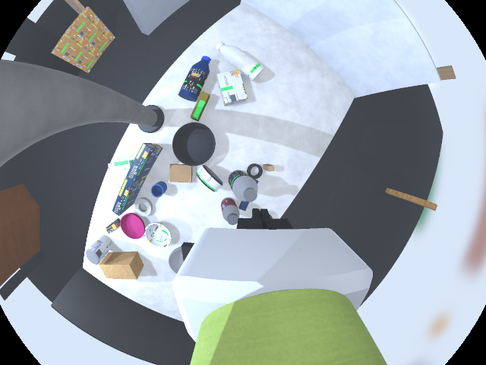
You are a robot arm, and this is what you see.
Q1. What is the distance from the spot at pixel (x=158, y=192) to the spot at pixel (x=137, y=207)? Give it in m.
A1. 0.095m

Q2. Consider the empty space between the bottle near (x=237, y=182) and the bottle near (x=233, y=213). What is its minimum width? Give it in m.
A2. 0.033m

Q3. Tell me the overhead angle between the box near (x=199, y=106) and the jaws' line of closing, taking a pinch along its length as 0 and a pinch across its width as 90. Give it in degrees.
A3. 68 degrees

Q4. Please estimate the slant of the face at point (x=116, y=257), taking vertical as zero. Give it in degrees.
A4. 0 degrees

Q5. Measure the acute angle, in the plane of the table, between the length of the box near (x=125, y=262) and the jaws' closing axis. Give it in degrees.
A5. 8 degrees

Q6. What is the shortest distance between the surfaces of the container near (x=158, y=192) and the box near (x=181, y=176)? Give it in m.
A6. 0.020m

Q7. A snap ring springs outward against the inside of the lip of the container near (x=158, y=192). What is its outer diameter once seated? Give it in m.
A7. 0.036m

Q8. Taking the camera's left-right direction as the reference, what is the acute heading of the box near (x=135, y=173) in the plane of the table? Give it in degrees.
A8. 54 degrees

